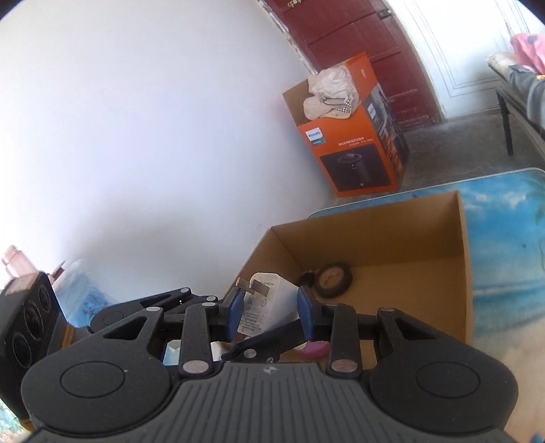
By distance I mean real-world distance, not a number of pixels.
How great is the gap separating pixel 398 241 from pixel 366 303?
9.6 centimetres

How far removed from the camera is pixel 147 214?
795 mm

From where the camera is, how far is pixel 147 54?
0.780 meters

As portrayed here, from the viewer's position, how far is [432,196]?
25.1 centimetres

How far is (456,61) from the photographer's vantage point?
103.8cm

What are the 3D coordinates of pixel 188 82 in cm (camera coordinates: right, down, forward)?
(-35.3, -65.3, 93.0)

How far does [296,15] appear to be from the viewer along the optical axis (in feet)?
4.406

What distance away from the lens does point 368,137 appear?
1.103 metres

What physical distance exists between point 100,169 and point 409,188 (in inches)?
54.14

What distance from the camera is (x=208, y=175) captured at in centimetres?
98.2

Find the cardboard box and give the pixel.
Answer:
(463,273)

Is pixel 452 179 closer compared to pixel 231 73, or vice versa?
pixel 452 179

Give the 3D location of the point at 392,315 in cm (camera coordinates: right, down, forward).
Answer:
(4.4, 3.0, 8.1)

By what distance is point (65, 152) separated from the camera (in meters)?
0.588

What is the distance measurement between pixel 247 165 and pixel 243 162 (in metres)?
0.027

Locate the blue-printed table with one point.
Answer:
(504, 238)

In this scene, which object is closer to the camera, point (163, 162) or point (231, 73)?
point (163, 162)

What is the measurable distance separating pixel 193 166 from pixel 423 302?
89.5cm
